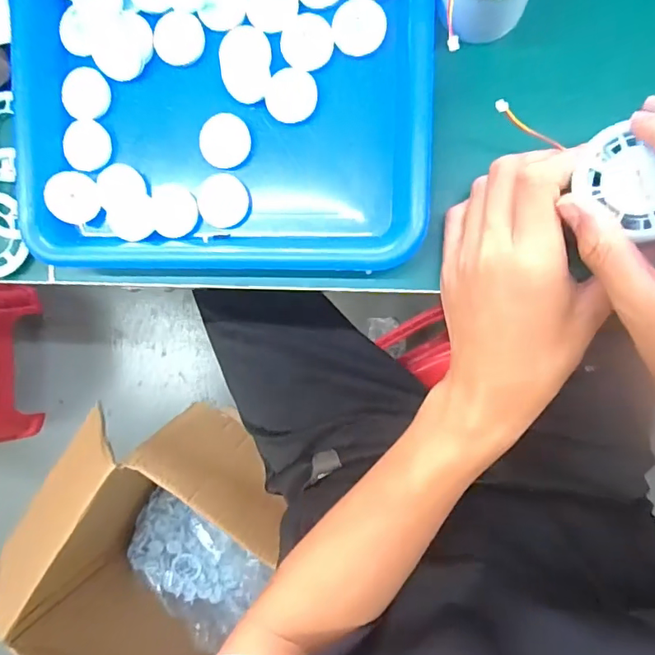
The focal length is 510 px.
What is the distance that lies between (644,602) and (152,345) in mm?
1004

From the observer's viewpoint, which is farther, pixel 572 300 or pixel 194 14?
pixel 194 14

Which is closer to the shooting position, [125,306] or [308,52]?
[308,52]

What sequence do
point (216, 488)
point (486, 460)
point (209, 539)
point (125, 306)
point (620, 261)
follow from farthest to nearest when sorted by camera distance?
point (125, 306) → point (209, 539) → point (216, 488) → point (486, 460) → point (620, 261)

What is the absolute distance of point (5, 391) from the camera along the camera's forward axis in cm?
107.6

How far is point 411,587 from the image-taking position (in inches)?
14.02

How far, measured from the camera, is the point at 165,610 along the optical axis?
3.264 feet

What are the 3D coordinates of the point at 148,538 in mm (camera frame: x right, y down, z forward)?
(-359, 425, 1013)

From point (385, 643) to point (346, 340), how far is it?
318 mm

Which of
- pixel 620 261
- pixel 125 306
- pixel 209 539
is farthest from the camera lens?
pixel 125 306

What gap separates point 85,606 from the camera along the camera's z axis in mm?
894

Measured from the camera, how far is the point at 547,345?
0.252 meters

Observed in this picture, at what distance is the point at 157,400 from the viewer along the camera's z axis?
1.139m

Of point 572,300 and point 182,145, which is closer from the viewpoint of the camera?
point 572,300

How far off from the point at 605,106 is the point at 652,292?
0.141m

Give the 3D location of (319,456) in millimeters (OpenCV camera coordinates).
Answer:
(-8, 124, 482)

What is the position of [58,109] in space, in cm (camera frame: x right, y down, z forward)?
(-17.3, -14.0, 33.6)

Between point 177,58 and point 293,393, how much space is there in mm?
340

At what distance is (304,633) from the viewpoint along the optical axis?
12.58 inches

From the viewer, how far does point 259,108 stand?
0.318 metres

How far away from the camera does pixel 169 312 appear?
1118 millimetres

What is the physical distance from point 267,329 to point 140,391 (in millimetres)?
698

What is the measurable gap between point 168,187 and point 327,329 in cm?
28.3
